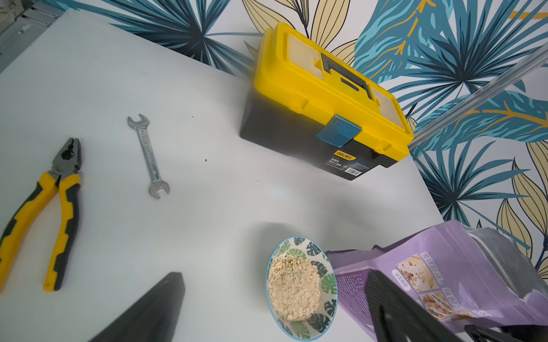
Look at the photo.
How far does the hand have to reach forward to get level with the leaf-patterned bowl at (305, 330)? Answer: 7.7 cm.
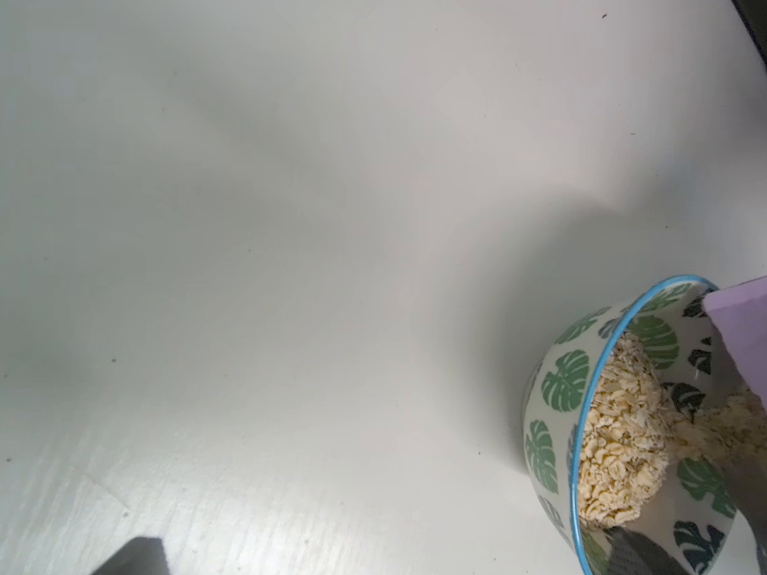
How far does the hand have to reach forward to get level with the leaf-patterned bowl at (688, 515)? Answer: 7.9 cm.
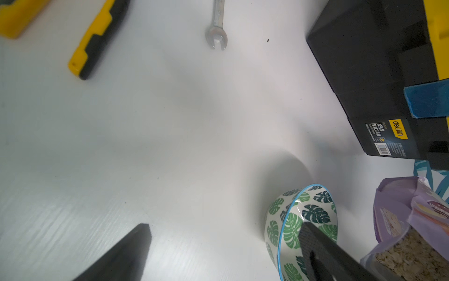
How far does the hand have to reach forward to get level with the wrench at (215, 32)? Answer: 15.7 cm.
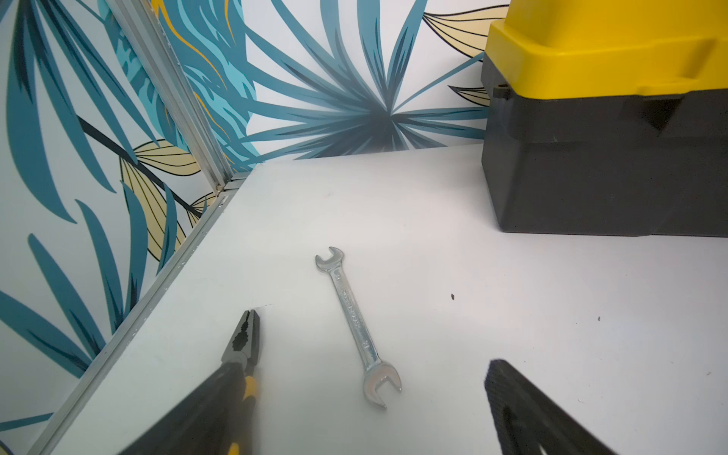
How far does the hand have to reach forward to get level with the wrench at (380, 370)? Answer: 5.7 cm.
